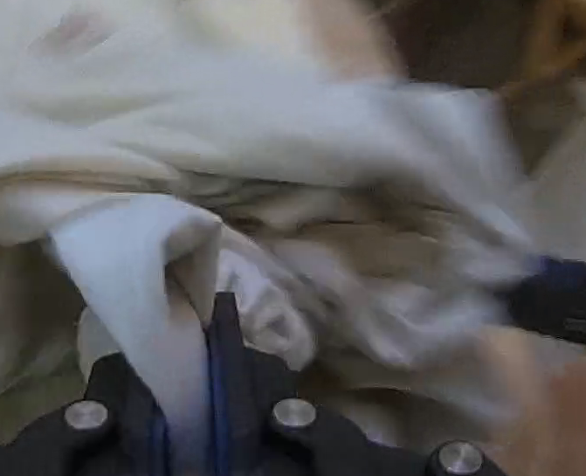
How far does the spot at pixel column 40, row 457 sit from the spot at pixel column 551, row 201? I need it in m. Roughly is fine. Roughly 0.81 metres.
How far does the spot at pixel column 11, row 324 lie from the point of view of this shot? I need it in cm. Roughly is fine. Roughly 16 centimetres.
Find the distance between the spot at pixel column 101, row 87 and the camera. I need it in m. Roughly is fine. Roughly 0.19 metres.
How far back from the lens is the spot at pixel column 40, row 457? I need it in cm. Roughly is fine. Roughly 7 centimetres.
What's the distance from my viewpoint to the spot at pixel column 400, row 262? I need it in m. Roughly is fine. Roughly 0.21 metres.
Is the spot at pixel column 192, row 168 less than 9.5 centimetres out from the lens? No.
